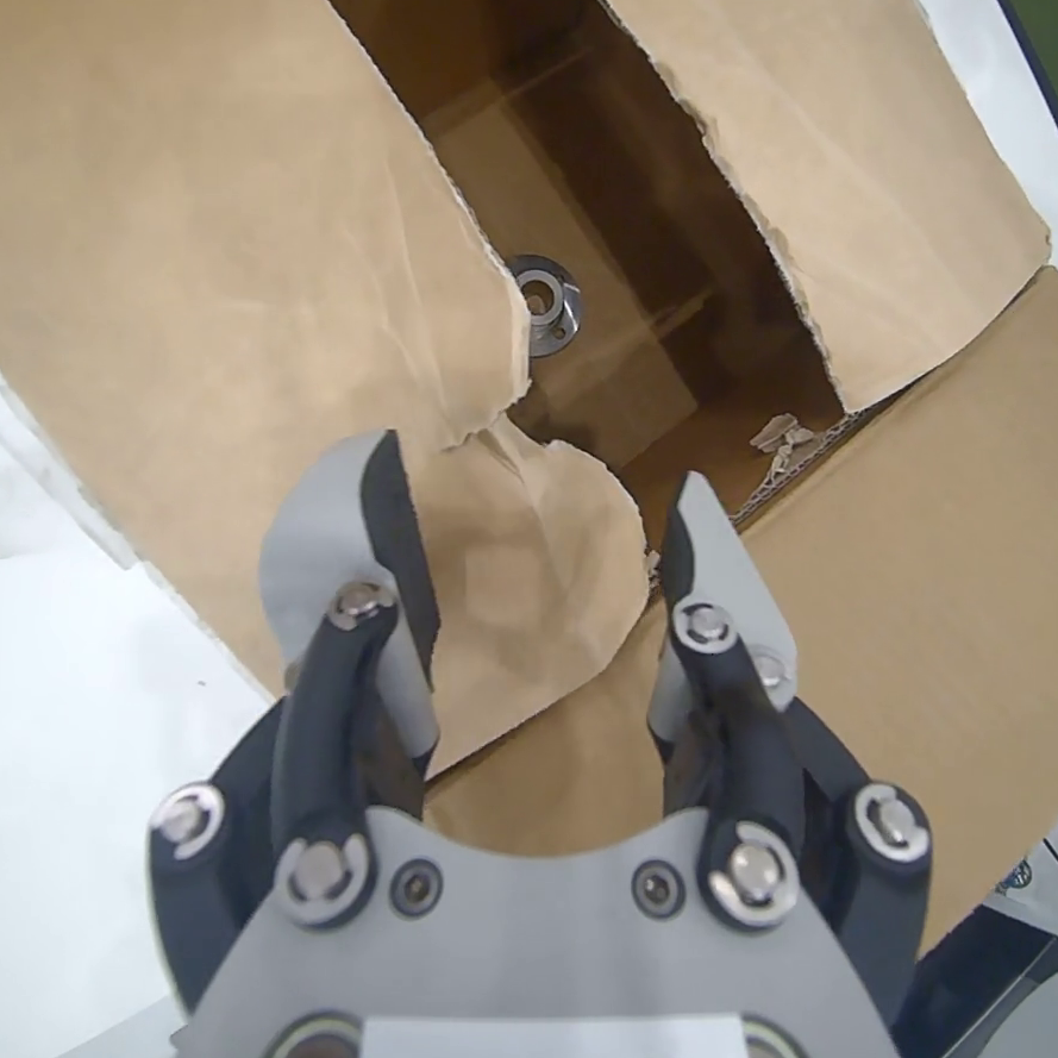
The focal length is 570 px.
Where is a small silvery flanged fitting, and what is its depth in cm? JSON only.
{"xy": [549, 300], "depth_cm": 31.0}
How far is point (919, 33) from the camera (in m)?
0.179
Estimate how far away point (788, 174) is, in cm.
16.2
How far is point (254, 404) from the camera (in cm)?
13.8
